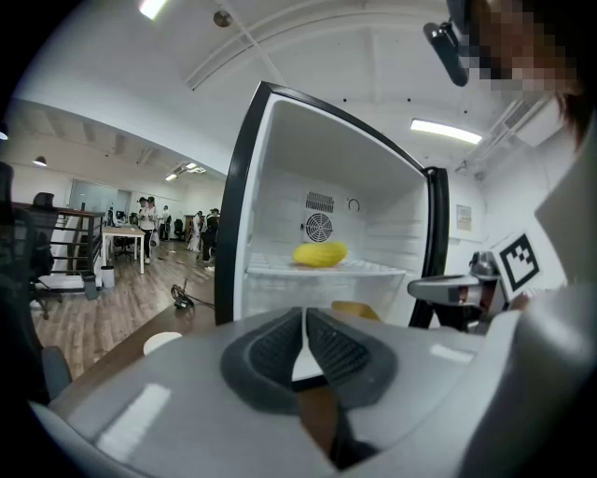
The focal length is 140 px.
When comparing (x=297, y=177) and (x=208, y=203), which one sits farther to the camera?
(x=208, y=203)

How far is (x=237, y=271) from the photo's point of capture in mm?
143

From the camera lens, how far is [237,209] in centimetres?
13.9

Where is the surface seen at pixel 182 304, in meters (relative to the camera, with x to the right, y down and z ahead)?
(-0.400, 0.228, 0.368)

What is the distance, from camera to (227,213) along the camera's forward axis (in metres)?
0.136

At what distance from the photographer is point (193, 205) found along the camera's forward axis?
12.876 feet

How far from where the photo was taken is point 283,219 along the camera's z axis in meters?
0.369

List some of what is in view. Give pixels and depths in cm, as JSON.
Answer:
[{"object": "yellow corn cob", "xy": [321, 254], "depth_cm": 27.3}]

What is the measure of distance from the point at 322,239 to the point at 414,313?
31.8 cm

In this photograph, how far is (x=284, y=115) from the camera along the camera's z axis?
0.572ft

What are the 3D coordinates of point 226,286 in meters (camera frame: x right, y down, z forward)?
(-0.081, 0.053, 0.139)

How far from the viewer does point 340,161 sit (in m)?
0.290

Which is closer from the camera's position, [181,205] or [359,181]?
[359,181]

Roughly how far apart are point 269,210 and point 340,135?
0.776 feet

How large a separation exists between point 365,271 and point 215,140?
3.280 meters

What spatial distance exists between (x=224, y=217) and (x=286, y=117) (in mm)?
181

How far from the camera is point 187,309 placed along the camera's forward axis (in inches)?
14.52

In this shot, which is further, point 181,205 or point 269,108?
point 181,205
